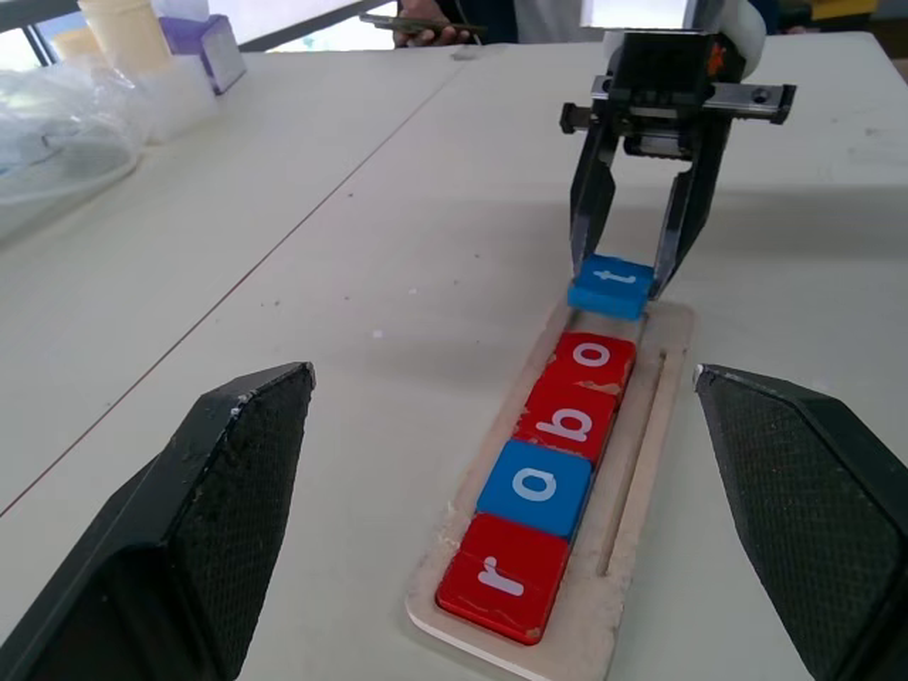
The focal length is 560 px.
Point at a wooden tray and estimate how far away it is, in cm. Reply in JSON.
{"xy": [575, 649], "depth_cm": 15.5}
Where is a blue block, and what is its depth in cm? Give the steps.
Pixel: (536, 485)
Opposite edges: (491, 472), (584, 502)
Apparent span = √((584 - 491)² + (502 - 472)²) = 98 px
Real span ≈ 3.3 cm
Distance = focal length × real span / apparent span = 560 × 3.3 / 98 = 18.9 cm
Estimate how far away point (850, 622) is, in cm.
6.4
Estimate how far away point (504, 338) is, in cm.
26.1
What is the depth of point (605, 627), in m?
0.159
